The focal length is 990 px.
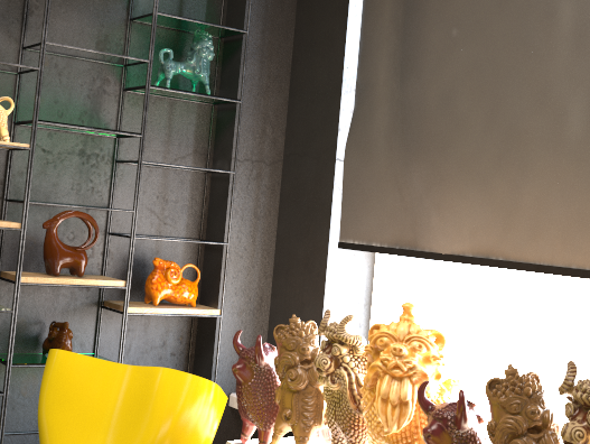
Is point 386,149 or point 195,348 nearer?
point 386,149

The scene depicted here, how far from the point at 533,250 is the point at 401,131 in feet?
2.94

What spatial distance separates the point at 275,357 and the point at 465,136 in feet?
3.68

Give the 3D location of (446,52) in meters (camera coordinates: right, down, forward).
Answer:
(0.61, -0.69, 3.98)

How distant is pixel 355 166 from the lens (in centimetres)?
444

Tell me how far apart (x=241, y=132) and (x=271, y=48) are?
1.49ft

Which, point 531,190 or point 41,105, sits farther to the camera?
point 41,105

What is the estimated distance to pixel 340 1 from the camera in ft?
15.2

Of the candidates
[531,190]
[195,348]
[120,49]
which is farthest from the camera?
[195,348]

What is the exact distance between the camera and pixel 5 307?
13.6 ft

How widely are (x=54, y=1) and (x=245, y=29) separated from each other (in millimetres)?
925

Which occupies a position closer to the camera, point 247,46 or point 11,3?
point 11,3

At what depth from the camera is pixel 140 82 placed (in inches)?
183

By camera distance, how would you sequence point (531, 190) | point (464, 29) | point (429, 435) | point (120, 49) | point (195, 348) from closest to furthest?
point (429, 435) → point (531, 190) → point (464, 29) → point (120, 49) → point (195, 348)

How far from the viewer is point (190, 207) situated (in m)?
4.85

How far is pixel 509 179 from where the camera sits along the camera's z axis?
3672mm

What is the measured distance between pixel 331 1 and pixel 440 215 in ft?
4.34

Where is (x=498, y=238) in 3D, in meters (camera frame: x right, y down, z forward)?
(0.76, 0.06, 3.72)

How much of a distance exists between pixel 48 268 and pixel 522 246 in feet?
6.63

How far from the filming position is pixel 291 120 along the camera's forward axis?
16.0 ft

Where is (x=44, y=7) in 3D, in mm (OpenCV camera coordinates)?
(-1125, -961, 4369)

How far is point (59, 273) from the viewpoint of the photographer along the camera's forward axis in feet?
14.1

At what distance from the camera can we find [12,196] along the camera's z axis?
4341mm
